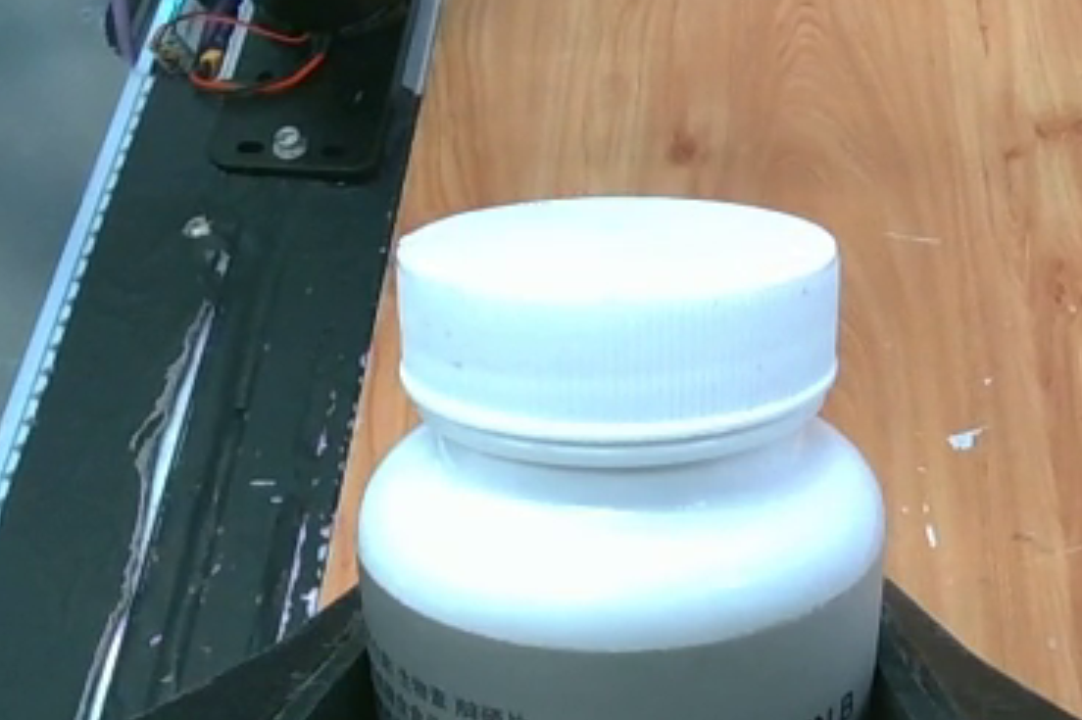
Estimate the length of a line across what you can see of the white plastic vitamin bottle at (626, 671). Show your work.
Actual size ≈ 4.5 cm
Opposite edges: (374, 671), (871, 671)
Apparent size = 871 − 374 = 497 px
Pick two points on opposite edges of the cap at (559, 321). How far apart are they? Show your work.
Actual size ≈ 3.5 cm
Opposite edges: (401, 321), (836, 321)
Apparent size = 836 − 401 = 435 px
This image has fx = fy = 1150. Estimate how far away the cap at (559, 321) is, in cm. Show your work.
Distance from the camera = focal length × actual size ÷ apparent size = 1150 × 3.5 ÷ 435 = 9.3 cm
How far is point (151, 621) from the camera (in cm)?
38.4
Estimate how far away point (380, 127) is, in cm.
48.4
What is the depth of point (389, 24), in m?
0.51
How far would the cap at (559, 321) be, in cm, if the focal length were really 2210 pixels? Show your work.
Distance from the camera = focal length × actual size ÷ apparent size = 2210 × 3.5 ÷ 435 = 17.8 cm
